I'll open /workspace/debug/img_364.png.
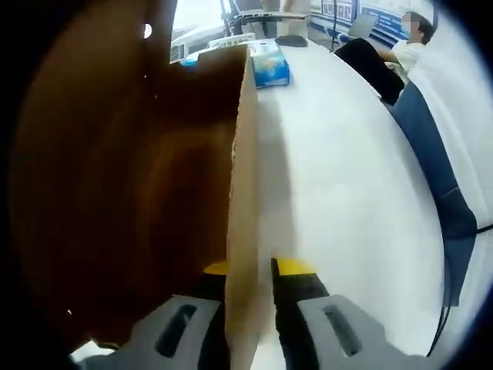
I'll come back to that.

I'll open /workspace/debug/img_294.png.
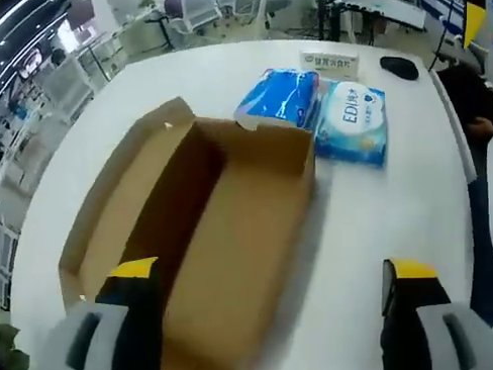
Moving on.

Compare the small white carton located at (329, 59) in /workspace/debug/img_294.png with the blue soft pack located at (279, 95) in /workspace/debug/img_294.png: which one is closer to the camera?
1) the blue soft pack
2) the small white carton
1) the blue soft pack
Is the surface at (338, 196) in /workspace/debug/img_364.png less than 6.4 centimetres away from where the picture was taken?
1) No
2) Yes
1) No
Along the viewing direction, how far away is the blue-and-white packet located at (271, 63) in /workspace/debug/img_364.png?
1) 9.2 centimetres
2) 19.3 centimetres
2) 19.3 centimetres
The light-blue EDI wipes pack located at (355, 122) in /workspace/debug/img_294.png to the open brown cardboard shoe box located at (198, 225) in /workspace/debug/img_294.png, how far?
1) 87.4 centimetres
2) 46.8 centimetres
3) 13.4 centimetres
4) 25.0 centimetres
4) 25.0 centimetres
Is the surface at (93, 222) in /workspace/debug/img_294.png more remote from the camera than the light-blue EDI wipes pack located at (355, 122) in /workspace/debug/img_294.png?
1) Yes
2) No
1) Yes
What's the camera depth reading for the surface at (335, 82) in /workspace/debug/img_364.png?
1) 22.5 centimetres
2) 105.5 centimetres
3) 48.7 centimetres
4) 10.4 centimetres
1) 22.5 centimetres
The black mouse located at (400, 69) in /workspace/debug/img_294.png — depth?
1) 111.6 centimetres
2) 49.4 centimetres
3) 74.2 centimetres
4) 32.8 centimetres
4) 32.8 centimetres
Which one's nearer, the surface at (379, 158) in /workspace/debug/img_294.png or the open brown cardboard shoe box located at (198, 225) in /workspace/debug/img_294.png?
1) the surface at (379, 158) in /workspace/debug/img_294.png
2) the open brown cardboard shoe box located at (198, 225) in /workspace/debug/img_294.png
1) the surface at (379, 158) in /workspace/debug/img_294.png
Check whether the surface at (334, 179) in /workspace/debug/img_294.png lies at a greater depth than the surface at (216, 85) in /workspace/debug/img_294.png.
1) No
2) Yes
1) No
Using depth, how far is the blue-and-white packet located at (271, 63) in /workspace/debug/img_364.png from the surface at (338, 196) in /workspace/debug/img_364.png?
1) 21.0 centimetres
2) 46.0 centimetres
1) 21.0 centimetres
